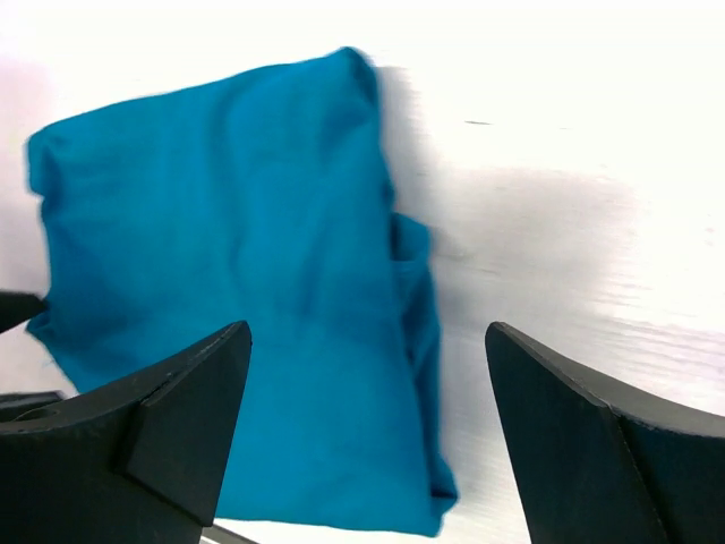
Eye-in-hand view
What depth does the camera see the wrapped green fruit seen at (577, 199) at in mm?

no wrapped green fruit visible

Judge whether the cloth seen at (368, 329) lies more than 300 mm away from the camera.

no

